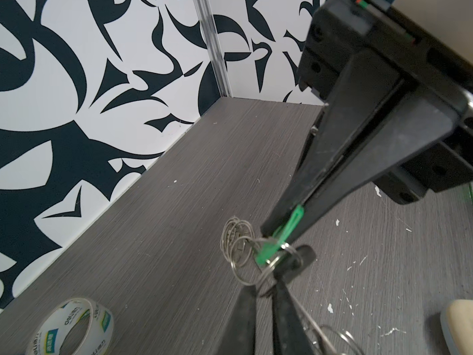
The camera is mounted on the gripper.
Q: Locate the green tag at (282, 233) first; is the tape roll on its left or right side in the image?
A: left
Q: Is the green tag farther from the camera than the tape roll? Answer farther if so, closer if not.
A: closer
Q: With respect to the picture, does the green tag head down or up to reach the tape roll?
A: down
